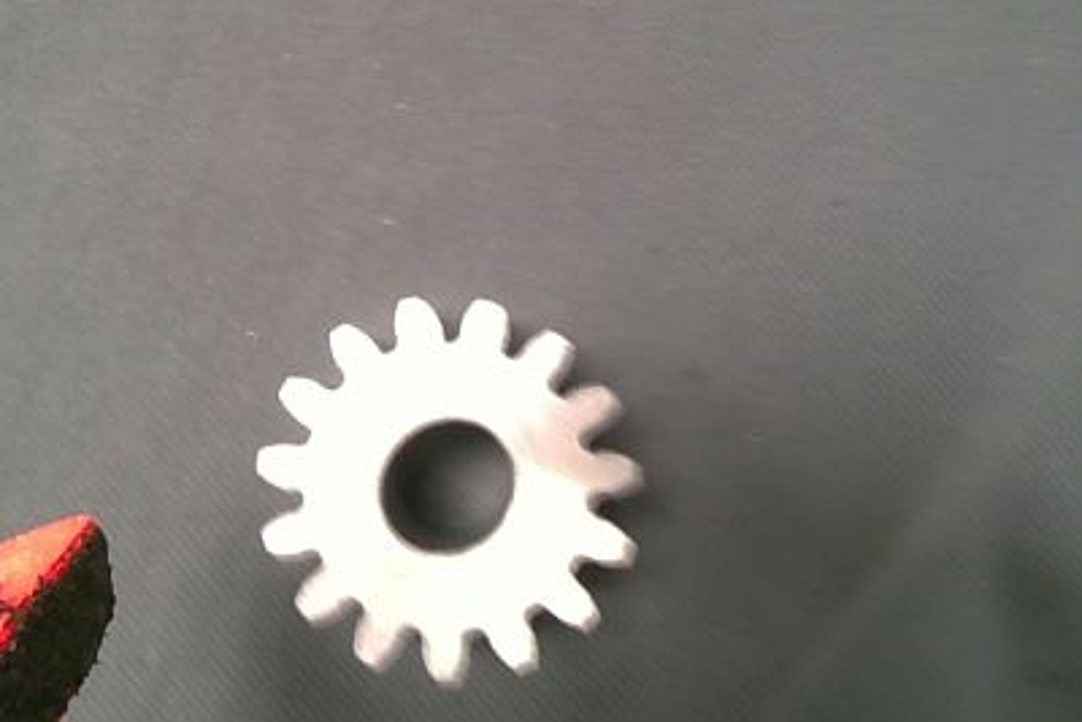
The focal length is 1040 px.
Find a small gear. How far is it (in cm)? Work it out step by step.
Pixel: (444, 596)
Edges: (440, 680), (454, 339)
Size in the image = sqrt((454 - 440)**2 + (680 - 339)**2) = 341 px
Physical size ~ 3.7 cm
Depth = focal length * physical size / size in the image = 1040 * 3.7 / 341 = 11.3 cm
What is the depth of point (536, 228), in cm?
14.1
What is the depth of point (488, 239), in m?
0.141
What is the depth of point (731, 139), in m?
0.143
